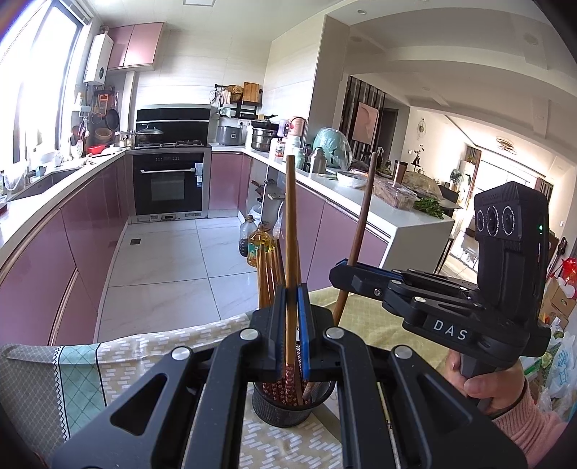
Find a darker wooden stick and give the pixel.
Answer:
(357, 238)

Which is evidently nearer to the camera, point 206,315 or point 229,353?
point 229,353

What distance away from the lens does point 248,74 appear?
2.230m

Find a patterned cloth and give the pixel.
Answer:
(119, 364)

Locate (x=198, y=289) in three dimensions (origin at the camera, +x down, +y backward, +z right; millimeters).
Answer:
(377, -1368, -614)

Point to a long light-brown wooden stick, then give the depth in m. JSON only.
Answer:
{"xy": [291, 224], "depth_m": 0.116}

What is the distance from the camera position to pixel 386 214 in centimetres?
79.7

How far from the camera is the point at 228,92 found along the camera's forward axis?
7.115 feet

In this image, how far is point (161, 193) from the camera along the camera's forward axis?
6.434 ft

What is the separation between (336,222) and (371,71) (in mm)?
2814

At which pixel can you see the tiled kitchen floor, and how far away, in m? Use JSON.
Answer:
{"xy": [173, 260], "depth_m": 1.581}

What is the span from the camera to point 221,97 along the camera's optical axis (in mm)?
2176

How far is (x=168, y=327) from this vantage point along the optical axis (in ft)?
3.411

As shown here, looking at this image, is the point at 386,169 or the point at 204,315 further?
the point at 386,169

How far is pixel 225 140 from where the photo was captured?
2155mm

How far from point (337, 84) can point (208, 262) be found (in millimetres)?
1840

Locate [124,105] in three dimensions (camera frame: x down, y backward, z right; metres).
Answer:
(-1.440, -1.653, -1.850)

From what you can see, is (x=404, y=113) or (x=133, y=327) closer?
(x=133, y=327)

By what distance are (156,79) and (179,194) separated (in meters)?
1.460

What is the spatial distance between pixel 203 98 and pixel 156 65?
79.1 centimetres

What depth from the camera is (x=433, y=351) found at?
0.323m
